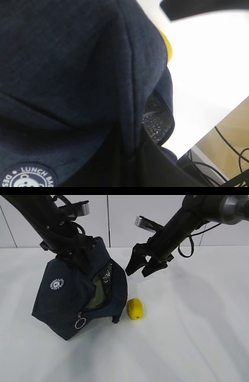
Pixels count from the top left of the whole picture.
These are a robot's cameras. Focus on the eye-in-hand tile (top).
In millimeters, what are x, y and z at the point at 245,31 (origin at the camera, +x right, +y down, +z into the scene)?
(245, -112, 391)

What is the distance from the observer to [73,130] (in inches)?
5.51

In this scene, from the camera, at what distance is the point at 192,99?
14.07 inches

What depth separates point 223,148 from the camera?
4.634 feet

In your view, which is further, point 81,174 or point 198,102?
point 198,102

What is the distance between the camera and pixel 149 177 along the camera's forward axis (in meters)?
0.066

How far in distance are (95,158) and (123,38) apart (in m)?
0.066

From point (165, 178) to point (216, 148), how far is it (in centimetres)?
153.2

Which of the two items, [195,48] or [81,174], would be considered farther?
[195,48]

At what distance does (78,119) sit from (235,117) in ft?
4.876

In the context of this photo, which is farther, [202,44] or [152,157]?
[202,44]

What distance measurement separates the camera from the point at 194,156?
71.7 centimetres

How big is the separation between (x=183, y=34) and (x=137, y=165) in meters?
0.306

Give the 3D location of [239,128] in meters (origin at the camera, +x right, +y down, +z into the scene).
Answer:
(0.827, 0.296, 1.390)

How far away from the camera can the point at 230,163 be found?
144.9 centimetres

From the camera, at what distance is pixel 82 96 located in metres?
0.133

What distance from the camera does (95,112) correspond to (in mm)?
136
